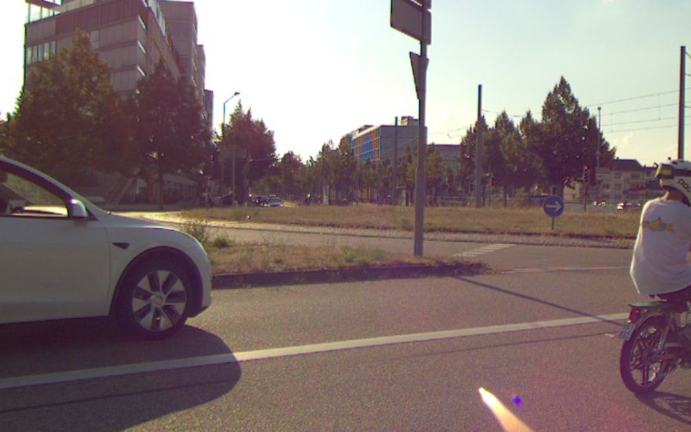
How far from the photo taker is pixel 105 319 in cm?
718

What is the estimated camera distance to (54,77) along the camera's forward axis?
64.0m

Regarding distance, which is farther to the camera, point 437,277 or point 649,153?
point 437,277

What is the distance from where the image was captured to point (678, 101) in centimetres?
4228

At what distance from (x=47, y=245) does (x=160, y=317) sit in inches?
69.5

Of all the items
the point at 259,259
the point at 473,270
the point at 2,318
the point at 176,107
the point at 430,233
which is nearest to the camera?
the point at 2,318

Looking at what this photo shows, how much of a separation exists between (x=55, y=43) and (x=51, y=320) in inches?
2439

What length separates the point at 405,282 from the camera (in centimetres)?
1155

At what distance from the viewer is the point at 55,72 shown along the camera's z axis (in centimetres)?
6540

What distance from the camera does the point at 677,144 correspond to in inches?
1667

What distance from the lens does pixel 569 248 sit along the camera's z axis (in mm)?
17351

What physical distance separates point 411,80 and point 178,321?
7439mm

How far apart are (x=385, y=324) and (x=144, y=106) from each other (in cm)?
6711

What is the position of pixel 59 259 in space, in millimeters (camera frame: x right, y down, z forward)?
(-2340, 343, 6870)

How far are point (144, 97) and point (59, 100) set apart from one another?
837 cm

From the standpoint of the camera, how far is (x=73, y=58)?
207 feet

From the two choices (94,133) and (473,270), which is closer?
(473,270)

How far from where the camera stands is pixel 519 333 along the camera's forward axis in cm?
814

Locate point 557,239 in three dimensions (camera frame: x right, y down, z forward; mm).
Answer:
(5208, 544, 20300)

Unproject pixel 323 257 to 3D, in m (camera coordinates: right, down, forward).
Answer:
(-0.33, 0.58, 12.42)

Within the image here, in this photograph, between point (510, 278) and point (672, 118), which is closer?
point (510, 278)

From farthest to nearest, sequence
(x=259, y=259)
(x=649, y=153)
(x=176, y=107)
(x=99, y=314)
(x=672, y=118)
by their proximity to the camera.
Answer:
(x=176, y=107), (x=672, y=118), (x=259, y=259), (x=99, y=314), (x=649, y=153)

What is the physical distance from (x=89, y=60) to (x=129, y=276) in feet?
206
